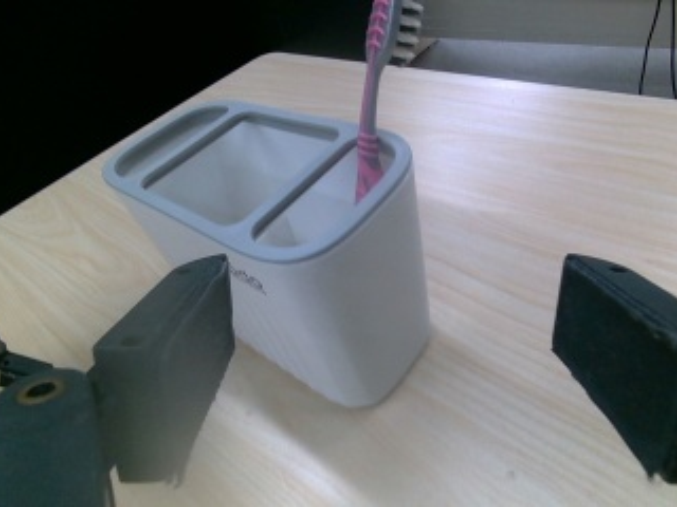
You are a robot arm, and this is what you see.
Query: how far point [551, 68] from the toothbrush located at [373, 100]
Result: 176.8 cm
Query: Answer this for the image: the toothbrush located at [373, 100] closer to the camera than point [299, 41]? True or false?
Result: true
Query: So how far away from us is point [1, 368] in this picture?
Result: 24.9 cm
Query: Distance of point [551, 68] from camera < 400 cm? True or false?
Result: true
